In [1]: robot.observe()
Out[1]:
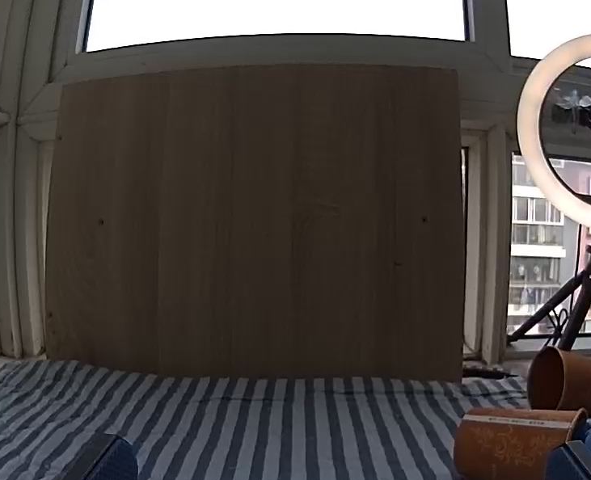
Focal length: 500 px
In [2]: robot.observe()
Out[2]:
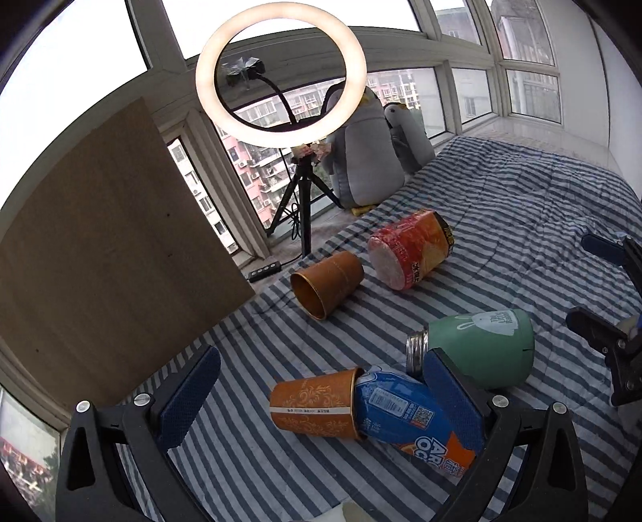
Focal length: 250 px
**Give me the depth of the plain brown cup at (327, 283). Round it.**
About 30 cm from the camera.

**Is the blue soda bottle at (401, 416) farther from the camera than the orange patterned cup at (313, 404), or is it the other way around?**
The orange patterned cup is farther.

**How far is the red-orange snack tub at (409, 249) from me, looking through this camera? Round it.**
That's 28 cm.

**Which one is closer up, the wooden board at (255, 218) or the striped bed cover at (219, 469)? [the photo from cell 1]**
The striped bed cover is in front.

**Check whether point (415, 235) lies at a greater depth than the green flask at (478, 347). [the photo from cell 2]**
yes

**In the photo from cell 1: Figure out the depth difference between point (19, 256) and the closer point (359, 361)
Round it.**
Around 10 cm deeper.

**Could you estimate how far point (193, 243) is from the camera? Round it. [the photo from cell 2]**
The camera is 35 cm from point (193, 243).

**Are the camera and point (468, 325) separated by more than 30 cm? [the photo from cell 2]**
no

